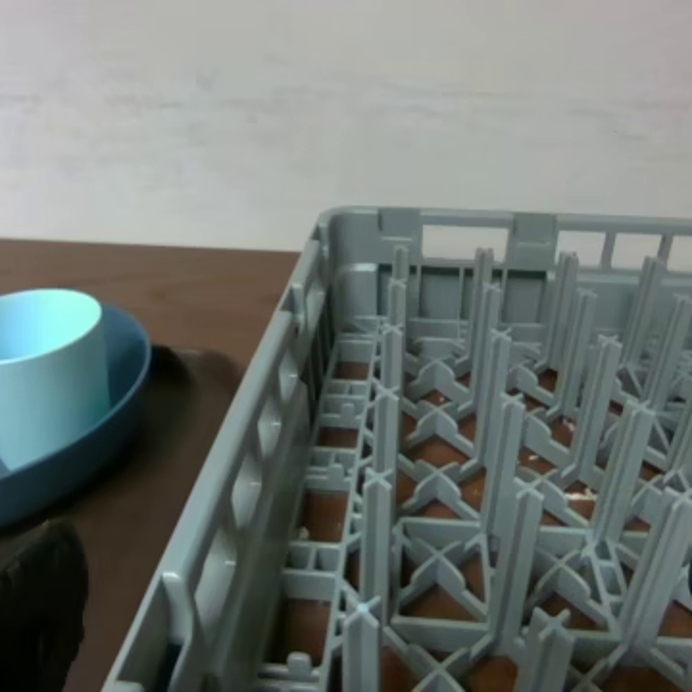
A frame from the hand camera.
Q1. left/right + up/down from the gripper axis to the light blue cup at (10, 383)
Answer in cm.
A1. The sideways and vertical offset from the gripper's axis to the light blue cup at (10, 383) is 16.8cm left and 6.4cm down.

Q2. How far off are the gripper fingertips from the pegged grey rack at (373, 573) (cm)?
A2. The fingertips are 16.4cm from the pegged grey rack at (373, 573).

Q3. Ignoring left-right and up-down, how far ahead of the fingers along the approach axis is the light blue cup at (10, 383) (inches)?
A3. I'd say 7.0in.

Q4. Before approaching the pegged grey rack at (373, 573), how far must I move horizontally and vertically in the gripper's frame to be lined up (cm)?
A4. To line the gripper up with the pegged grey rack at (373, 573) in its own frame, it should move 0.1cm left and 11.5cm down.

